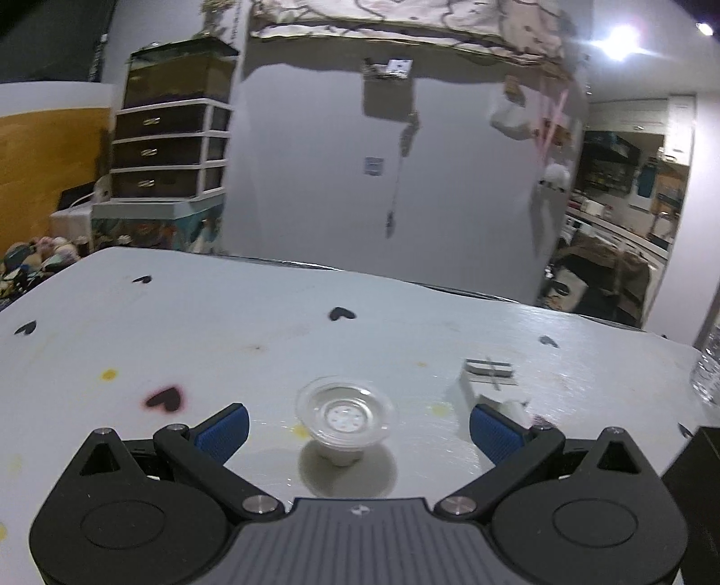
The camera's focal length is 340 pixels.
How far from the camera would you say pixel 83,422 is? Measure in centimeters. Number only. 16
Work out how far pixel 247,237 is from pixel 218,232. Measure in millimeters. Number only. 102
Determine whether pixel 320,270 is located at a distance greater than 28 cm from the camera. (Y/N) Y
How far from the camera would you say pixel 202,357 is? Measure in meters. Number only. 0.25
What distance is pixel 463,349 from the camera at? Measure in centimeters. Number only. 33
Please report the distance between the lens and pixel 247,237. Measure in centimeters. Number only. 105
